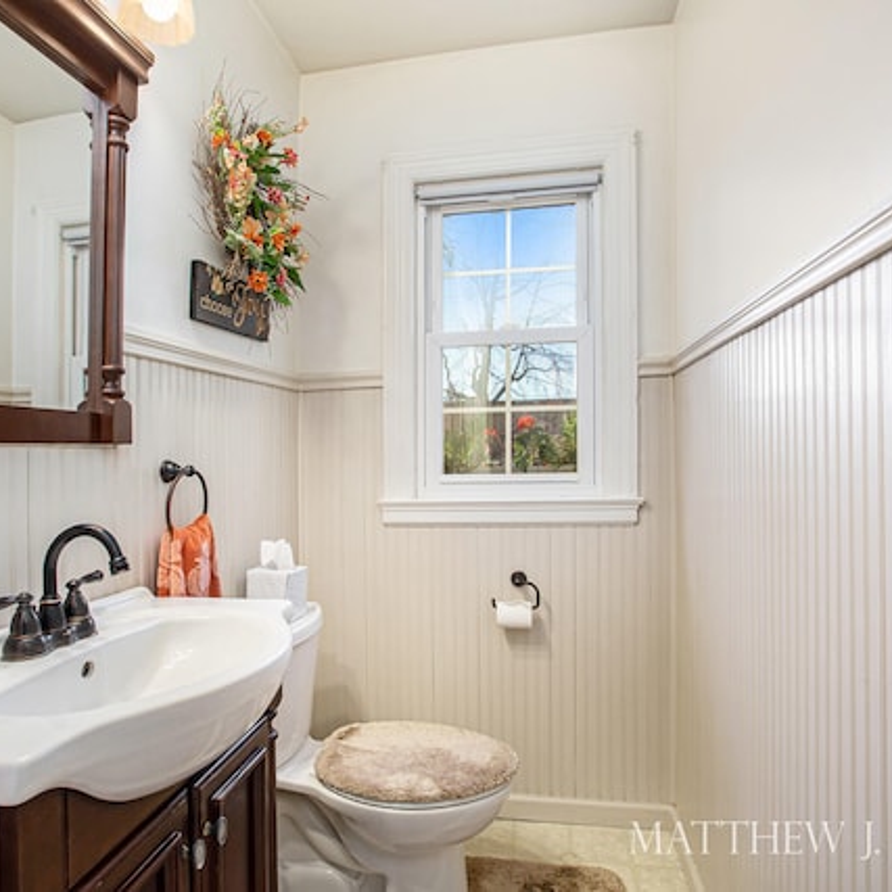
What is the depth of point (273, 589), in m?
1.652
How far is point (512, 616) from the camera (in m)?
1.938
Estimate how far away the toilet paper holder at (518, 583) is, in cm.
199.7
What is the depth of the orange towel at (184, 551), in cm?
140.4
